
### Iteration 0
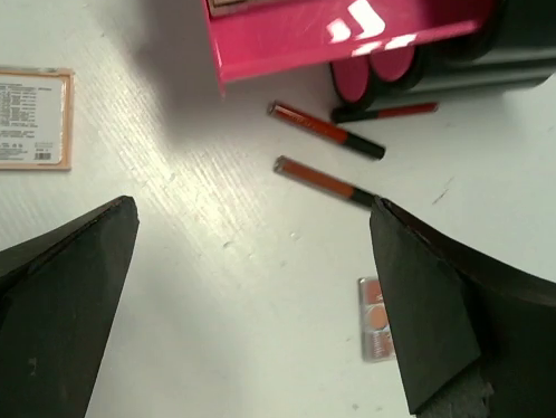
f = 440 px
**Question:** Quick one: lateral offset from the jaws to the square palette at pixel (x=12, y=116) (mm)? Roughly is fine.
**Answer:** Left 170 mm.


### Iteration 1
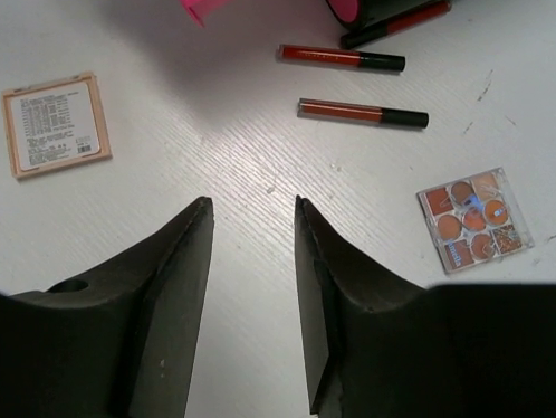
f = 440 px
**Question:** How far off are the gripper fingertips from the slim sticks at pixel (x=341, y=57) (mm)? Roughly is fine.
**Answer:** 238 mm.


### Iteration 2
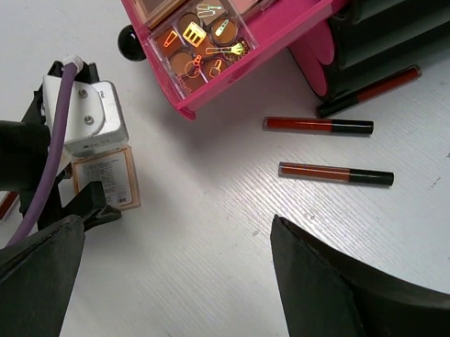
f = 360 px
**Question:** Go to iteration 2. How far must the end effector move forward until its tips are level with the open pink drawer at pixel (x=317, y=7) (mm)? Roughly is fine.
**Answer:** 147 mm.

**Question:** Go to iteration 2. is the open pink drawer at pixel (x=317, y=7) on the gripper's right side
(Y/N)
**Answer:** Y.

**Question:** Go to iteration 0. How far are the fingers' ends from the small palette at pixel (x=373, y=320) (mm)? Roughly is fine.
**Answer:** 252 mm.

